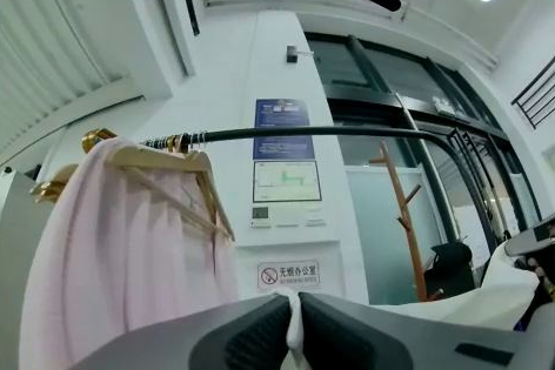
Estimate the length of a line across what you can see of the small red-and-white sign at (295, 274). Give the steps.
Physical size ≈ 25.8 cm
Edge pixels: (256, 276), (320, 274)
Size in the image = √((320 − 256)² + (276 − 274)²) = 64 px
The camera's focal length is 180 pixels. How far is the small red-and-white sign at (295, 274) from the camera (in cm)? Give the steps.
Depth = focal length × physical size / size in the image = 180 × 25.8 / 64 = 72.6 cm
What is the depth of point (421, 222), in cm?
120.3
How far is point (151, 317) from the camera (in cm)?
14.3
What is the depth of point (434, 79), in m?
2.364
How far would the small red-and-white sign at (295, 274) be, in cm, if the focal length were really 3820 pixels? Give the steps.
Depth = focal length × physical size / size in the image = 3820 × 25.8 / 64 = 1539.9 cm
